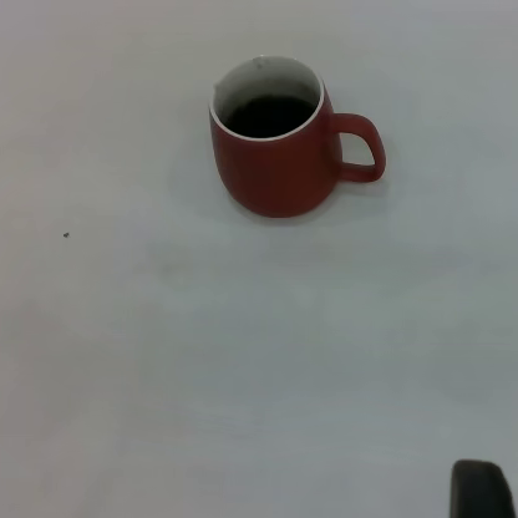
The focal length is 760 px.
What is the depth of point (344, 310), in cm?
53.4
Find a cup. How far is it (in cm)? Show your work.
Position in the image: (282, 174)
Endpoints: (255, 59), (321, 202)
Size in pixels = √((321 − 255)² + (202 − 59)²) = 157 px
True size ≈ 11.1 cm
Distance = focal length × true size / size in pixels = 760 × 11.1 / 157 = 53.7 cm
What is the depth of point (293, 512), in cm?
46.5
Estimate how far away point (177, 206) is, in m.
0.58
